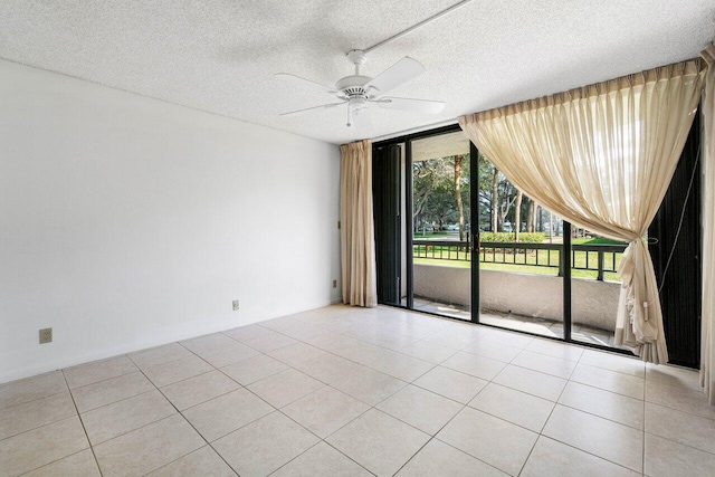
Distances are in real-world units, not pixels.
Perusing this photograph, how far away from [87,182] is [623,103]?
15.3 feet

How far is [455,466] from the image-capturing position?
1.58 metres

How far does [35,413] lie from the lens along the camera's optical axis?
2.05 m

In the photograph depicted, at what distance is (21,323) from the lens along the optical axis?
2.52 meters

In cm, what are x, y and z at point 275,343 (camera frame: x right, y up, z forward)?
(-84, -108, 329)

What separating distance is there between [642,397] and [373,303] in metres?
3.03

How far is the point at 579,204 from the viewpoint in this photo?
2949 mm

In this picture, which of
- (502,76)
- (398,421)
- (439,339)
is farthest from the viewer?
(439,339)

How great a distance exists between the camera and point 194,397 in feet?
7.38

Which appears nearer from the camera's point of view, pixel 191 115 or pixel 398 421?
pixel 398 421

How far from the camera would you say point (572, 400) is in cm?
217

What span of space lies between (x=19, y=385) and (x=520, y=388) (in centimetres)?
371

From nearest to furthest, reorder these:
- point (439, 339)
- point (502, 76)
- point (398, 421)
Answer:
point (398, 421)
point (502, 76)
point (439, 339)

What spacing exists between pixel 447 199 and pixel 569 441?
10.2 feet

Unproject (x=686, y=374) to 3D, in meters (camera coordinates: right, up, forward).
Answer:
(2.58, -1.07, 2.52)

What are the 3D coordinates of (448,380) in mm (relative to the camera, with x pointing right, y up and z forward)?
(698, -1088, 2463)

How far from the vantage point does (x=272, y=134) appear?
13.6ft

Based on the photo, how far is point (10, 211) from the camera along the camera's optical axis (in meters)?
2.47

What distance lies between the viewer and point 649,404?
2.11 m

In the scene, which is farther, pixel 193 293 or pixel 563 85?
pixel 193 293

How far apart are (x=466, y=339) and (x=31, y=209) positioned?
159 inches

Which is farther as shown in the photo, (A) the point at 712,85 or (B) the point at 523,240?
(B) the point at 523,240

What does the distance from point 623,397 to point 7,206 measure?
186 inches
